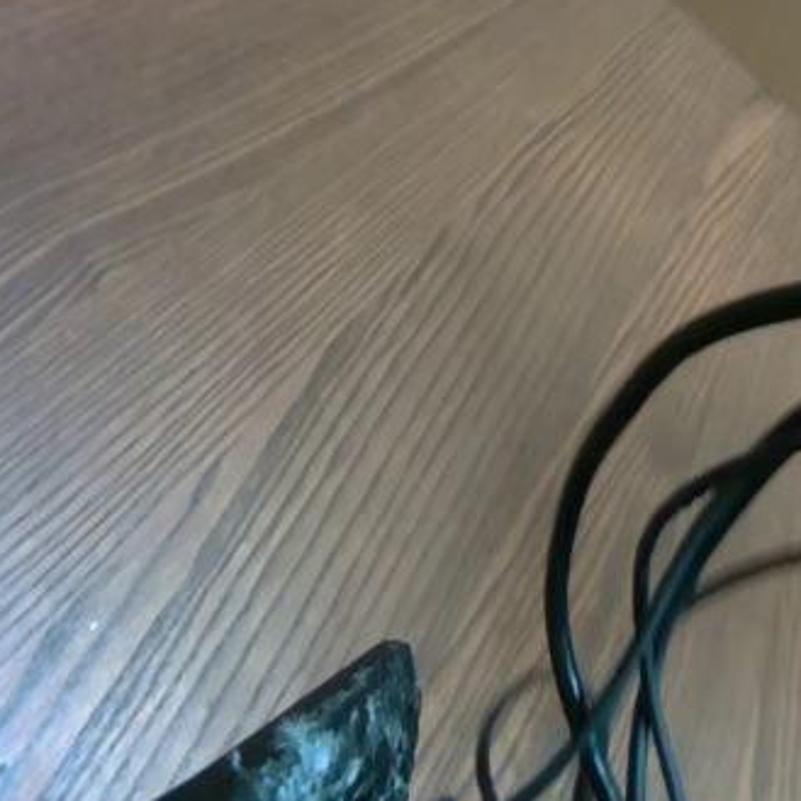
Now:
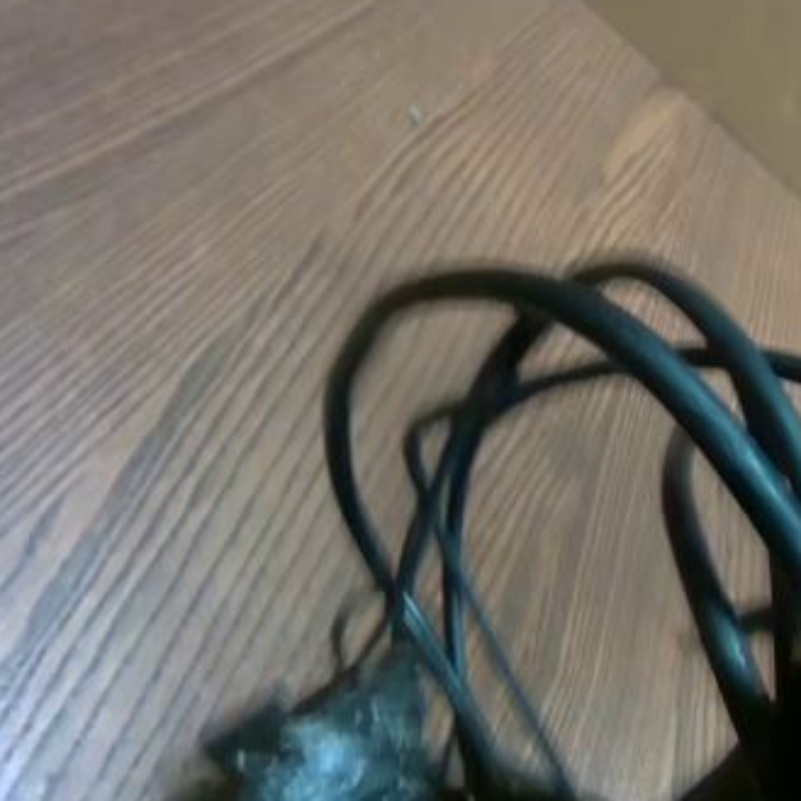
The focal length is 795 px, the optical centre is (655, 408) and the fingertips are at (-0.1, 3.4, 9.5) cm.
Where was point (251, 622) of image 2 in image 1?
[378, 582]
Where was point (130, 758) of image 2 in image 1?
[275, 693]
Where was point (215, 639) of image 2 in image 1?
[347, 594]
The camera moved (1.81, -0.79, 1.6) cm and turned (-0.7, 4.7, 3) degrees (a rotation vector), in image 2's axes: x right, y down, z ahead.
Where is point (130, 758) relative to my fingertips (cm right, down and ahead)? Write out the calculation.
Same point in image 1: (275, 693)
Lens distortion: small
Corrected for the turn = (275, 693) rotated by (0.7, -4.7, -3) degrees = (210, 716)
Shift in x = 210 - 130 = 80 px
Pixels from centre = 210 - 655 = -445 px
Depth = (focal length × move right - pixels from centre × move ahead) / shift = (795 × 1.81 - (-445) × 1.6) / 80 = (1438.95 - (-712)) / 80 = 2150.95 / 80 = 26.9 cm
Right of the camera ≈ -18.0 cm
Down from the camera ≈ 12.0 cm
Offset = (right, down, depth) - fingertips = (-18.0, 12.0, 26.9) - (-0.1, 3.4, 9.5) = (-17.9, 8.6, 17.4) cm
Between the fingers? no
